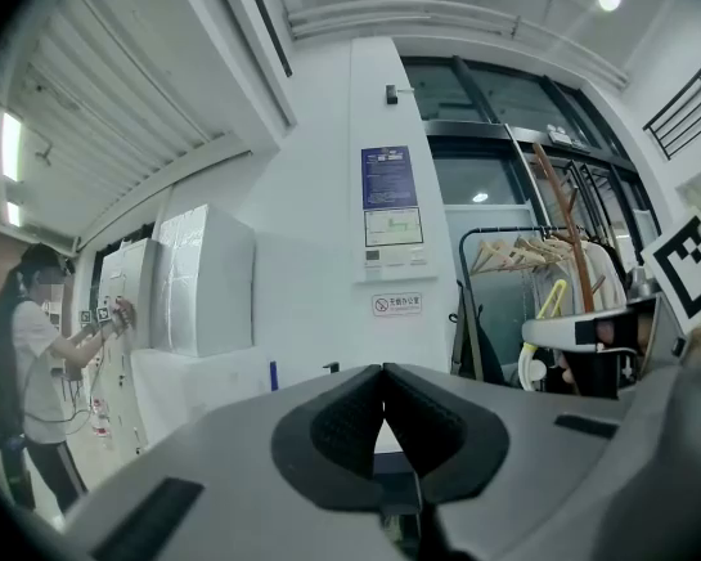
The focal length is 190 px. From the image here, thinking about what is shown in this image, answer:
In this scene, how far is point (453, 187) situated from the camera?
1.34m

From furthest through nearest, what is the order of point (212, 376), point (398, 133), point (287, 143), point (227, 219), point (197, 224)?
1. point (287, 143)
2. point (398, 133)
3. point (227, 219)
4. point (197, 224)
5. point (212, 376)

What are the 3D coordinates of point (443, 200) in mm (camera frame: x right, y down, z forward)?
(716, -629, 1329)

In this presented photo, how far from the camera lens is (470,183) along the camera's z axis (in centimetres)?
131.8

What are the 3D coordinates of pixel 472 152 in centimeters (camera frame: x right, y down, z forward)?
(109.5, -117.4, 134.2)

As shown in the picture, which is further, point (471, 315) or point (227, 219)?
point (227, 219)

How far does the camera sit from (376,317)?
3.150 feet

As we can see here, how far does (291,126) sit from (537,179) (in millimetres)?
2180

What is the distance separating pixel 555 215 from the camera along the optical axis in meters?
1.03

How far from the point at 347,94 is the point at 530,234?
1.81m

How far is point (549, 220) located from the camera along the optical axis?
1032mm

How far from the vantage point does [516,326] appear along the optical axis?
1.09m

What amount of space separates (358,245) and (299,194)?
0.55 meters

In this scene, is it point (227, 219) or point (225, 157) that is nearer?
point (227, 219)

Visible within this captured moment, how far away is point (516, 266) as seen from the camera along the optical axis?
2.774 feet

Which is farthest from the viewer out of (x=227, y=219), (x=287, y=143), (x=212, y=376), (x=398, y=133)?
(x=287, y=143)

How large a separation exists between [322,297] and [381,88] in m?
1.79

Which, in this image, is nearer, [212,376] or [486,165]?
[212,376]

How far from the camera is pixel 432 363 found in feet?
2.81

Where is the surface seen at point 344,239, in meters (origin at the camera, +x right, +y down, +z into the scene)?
(-0.038, -0.223, 1.060)

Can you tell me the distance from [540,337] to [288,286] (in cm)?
108.5

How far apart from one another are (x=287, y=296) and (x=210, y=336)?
1.424 ft

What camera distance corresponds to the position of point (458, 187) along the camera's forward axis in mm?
1330
